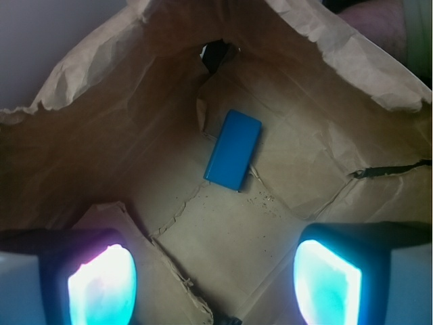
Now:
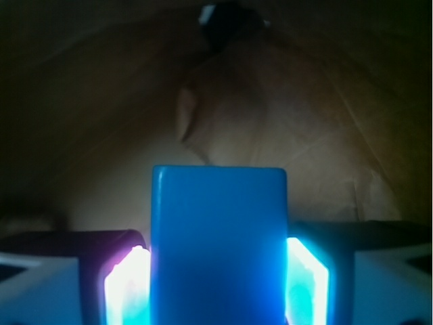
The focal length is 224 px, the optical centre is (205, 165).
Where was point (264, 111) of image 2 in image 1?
[251, 102]
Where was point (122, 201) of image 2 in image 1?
[171, 182]
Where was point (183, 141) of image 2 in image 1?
[203, 132]
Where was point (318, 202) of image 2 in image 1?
[301, 151]
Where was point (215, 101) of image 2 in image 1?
[219, 103]
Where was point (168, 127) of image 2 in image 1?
[191, 127]
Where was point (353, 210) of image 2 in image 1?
[325, 150]
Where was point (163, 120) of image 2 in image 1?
[187, 123]
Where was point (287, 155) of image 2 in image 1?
[272, 126]
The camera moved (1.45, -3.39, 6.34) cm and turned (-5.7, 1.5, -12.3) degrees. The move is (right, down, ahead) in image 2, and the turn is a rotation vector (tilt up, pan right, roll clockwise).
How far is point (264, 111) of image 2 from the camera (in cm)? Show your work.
Match in image 1: (251, 102)
Lens distortion: small
Corrected for the turn = (251, 102) rotated by (5.7, -1.5, 12.3) degrees = (261, 89)
Parallax in y = 89 − 111 = -22 px
Pixels from centre = 89 − 165 = -76 px
Depth = (focal length × move down − pixels from centre × move ahead) ÷ parallax = (224 × (-3.39) − (-76) × 6.34) ÷ (-22) = (-759.36 − (-481.84)) ÷ (-22) = -277.52 ÷ (-22) = 12.6 cm
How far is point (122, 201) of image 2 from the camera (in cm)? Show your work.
Match in image 1: (171, 182)
Lens distortion: small
Corrected for the turn = (171, 182) rotated by (5.7, -1.5, 12.3) degrees = (165, 152)
Parallax in y = 152 − 201 = -49 px
Pixels from centre = 152 − 165 = -13 px
Depth = (focal length × move down − pixels from centre × move ahead) ÷ parallax = (224 × (-3.39) − (-13) × 6.34) ÷ (-49) = (-759.36 − (-82.42)) ÷ (-49) = -676.94 ÷ (-49) = 13.8 cm
